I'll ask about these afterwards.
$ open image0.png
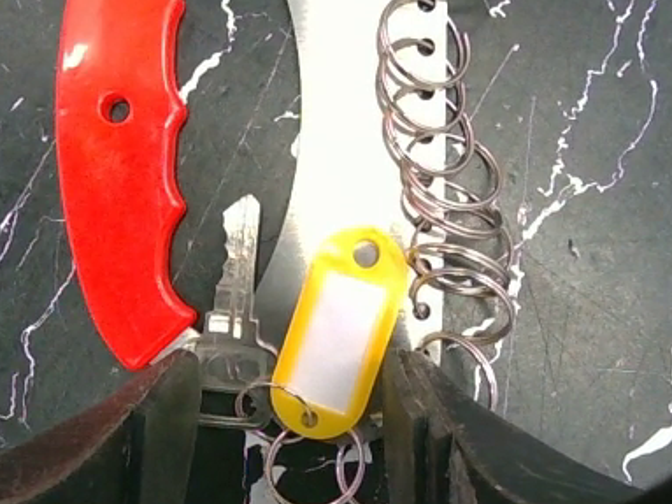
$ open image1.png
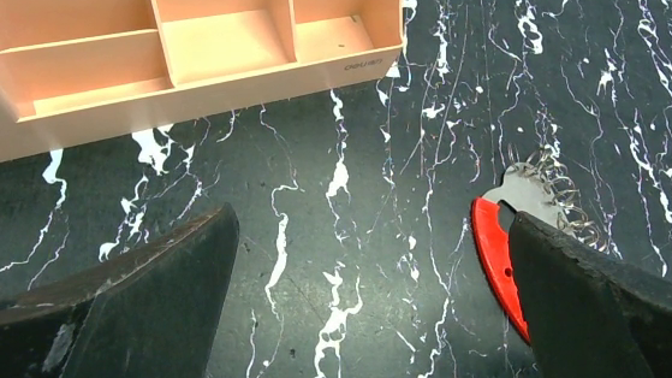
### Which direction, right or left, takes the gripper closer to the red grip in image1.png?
right

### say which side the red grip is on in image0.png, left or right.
left

